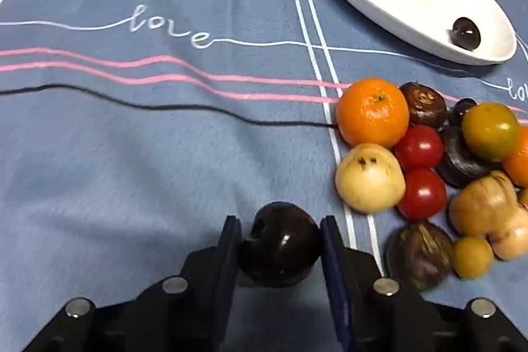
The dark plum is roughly 2.5 cm across.
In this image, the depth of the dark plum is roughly 10.3 cm.
